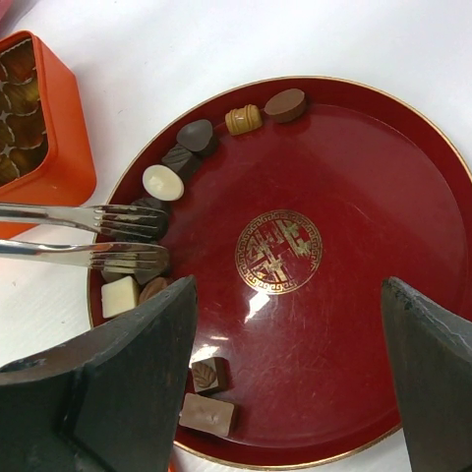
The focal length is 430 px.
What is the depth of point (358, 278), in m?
0.309
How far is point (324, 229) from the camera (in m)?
0.330
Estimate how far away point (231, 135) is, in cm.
38.2
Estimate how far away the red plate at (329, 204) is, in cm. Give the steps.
Physical size ≈ 29.6 cm
Opposite edges: (263, 81), (363, 447)
Size in pixels = sqrt((363 - 263)^2 + (447 - 81)^2) = 379 px
Depth = focal length * physical size / size in pixels = 430 * 29.6 / 379 = 33.6 cm
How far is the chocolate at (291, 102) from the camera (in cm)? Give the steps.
Physical size ≈ 3.5 cm
Opposite edges: (268, 115), (305, 96)
Size in pixels = sqrt((305 - 268)^2 + (115 - 96)^2) = 42 px
Depth = focal length * physical size / size in pixels = 430 * 3.5 / 42 = 35.8 cm
